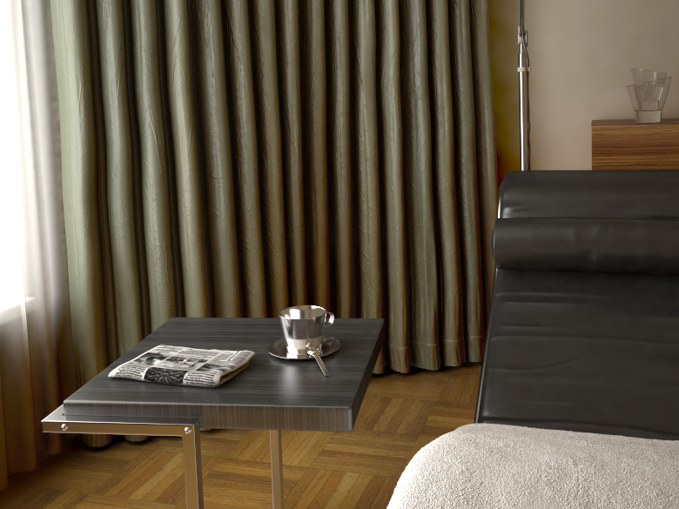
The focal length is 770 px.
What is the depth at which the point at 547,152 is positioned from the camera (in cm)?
299

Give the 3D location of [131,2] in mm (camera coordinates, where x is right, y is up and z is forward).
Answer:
(-608, 735, 2198)

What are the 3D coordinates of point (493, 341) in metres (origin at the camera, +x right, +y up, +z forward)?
(0.37, -0.20, 1.86)

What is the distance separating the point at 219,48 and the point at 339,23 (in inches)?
18.1

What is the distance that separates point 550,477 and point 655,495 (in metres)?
0.13

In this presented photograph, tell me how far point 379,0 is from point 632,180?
3.64ft

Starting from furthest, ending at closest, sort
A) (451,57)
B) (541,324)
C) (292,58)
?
(451,57) → (292,58) → (541,324)

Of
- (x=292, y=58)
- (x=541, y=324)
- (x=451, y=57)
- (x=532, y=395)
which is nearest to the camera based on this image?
(x=532, y=395)

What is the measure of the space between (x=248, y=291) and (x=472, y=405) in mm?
824

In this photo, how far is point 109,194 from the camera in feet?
7.52

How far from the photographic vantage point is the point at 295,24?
7.97 feet

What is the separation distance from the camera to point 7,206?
6.80ft

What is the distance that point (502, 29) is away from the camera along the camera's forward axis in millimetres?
2942

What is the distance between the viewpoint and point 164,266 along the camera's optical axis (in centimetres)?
234

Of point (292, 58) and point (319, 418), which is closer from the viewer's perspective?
point (319, 418)

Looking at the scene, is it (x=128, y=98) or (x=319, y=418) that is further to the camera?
(x=128, y=98)

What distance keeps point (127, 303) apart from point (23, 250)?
0.34 m

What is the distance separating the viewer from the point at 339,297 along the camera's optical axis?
278 cm

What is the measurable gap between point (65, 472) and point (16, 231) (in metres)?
0.71

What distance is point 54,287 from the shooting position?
2293 mm

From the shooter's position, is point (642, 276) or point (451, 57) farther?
point (451, 57)

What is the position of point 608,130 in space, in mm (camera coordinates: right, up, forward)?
(892, 410, 2492)

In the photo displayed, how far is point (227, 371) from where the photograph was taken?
1.46 m
